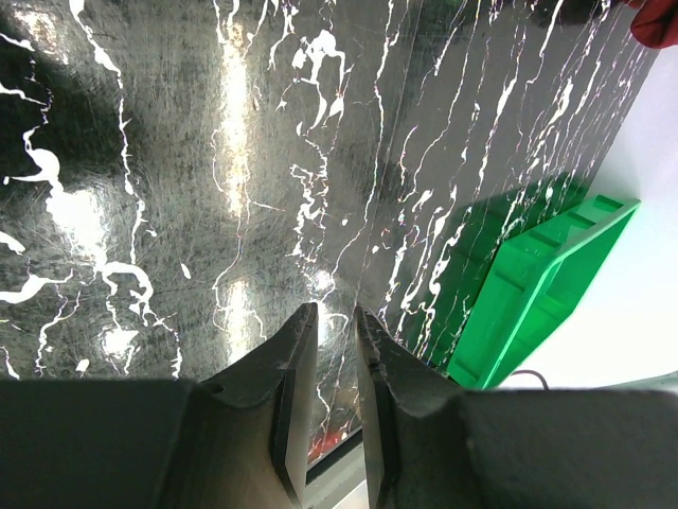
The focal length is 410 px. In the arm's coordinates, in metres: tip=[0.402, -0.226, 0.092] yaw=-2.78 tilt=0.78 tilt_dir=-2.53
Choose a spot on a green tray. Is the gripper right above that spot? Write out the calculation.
Green tray: at (542, 270)
Spot straight below the gripper: (221, 221)
Gap right in the image ≈ 0.310 m
Gap up in the image ≈ -0.174 m
Image right, in the arm's axes = (cos(yaw), sin(yaw)) = (cos(-2.78), sin(-2.78)) = (-0.935, -0.354)
Image up, in the arm's axes = (-sin(yaw), cos(yaw)) = (0.354, -0.935)
Move = gap right · image right + gap up · image up = 0.310 · (-0.935, -0.354) + (-0.174) · (0.354, -0.935) = (-0.351, 0.053) m
Goal = tip + move = (0.402, -0.226) + (-0.351, 0.053) = (0.051, -0.173) m
Distance to move = √((-0.351)² + 0.053²) = 0.355 m
Lined up (within 0.02 m)? 0.355 ≥ 0.02, so no
